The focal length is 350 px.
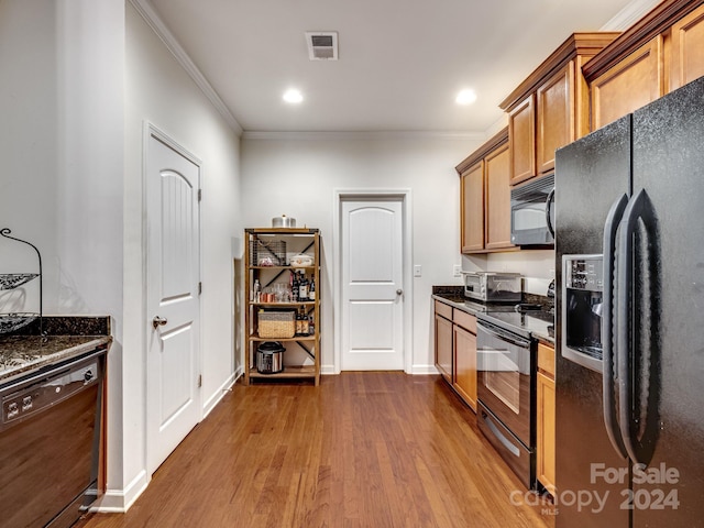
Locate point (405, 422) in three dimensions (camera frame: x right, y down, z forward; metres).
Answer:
(0.41, 1.24, 2.74)

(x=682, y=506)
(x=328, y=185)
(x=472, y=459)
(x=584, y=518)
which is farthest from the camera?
(x=328, y=185)

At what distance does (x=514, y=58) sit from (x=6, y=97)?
3039mm

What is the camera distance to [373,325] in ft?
13.1

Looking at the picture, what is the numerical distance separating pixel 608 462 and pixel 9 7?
3249mm

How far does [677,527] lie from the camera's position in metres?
0.89

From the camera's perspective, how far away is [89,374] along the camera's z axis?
163cm

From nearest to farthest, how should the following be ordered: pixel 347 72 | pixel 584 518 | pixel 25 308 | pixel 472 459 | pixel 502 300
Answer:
pixel 584 518, pixel 25 308, pixel 472 459, pixel 347 72, pixel 502 300

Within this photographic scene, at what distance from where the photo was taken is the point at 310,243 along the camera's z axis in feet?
12.6

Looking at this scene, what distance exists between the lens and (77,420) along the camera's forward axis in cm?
158

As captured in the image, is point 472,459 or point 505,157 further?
point 505,157

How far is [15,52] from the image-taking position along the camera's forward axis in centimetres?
176

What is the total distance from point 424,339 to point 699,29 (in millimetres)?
3144

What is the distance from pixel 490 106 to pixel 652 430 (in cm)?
306

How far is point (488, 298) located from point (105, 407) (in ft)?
9.27

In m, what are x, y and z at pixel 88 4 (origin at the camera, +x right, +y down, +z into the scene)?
(-1.32, -1.29, 1.76)

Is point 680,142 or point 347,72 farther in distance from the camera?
point 347,72

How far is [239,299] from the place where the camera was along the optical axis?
380cm

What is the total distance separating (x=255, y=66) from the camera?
259 centimetres

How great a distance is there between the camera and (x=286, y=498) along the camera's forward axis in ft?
6.14

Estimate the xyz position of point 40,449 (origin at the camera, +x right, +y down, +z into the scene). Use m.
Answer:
(-1.23, 0.73, 1.39)

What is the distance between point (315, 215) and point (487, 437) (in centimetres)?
263

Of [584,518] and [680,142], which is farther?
[584,518]
